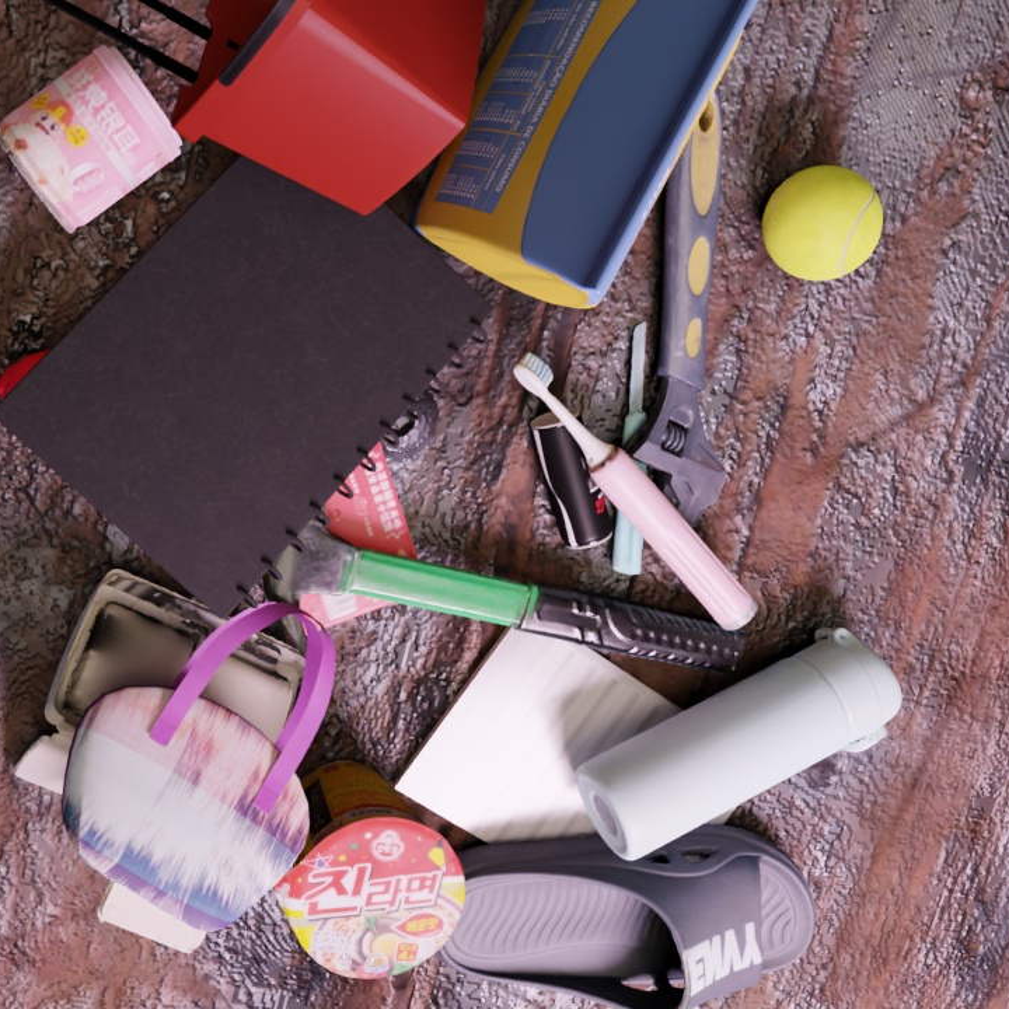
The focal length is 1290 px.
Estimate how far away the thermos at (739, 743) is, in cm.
80.8
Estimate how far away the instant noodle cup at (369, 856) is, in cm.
76.8
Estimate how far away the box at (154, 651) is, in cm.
75.6
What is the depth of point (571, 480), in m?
0.762
